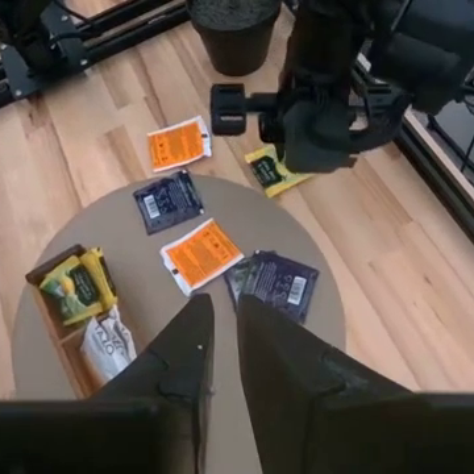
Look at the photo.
[request] Along the viewing direction, how far away is the orange packet at pixel column 204, row 254 in m?
[reply] 0.501
[request] Give me the width of the dark blue tea packet at pixel column 169, row 202, please. Answer in m.
[reply] 0.073
[request] How wide should I open the fingers to get around the orange packet at pixel column 204, row 254 in m?
[reply] 0.078
[request] How far apart are the orange packet at pixel column 204, row 254 and the yellow-green packet at pixel column 274, row 177 in real space, point to point in m?
[reply] 0.131
